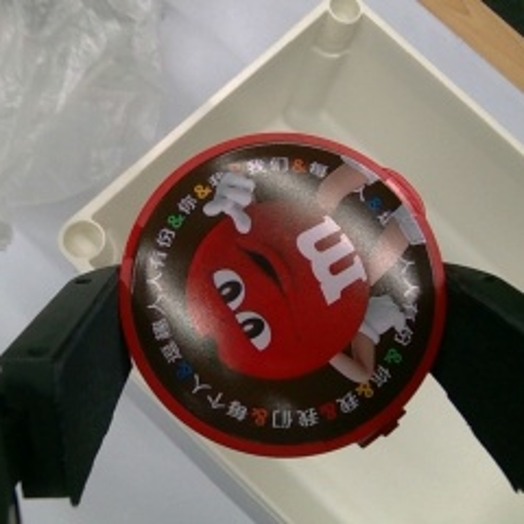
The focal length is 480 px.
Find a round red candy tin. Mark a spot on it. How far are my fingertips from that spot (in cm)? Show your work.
Where the fingertips would meet: pixel (276, 289), depth ≈ 11.2 cm
Round red candy tin: pixel (282, 291), depth ≈ 8.7 cm
Forward = object depth - fingertip depth = 8.7 - 11.2 = -2.5 cm
Right of the fingertips ≈ -0.1 cm
Down from the fingertips ≈ -0.1 cm
Total distance = √(forward² + right² + down²) = √((-2.5)² + (-0.1)² + (-0.1)²) = 2.5 cm
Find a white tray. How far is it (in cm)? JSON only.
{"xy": [341, 84], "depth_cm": 28.2}
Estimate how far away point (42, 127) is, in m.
0.285
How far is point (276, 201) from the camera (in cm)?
8.7
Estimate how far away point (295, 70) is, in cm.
26.3
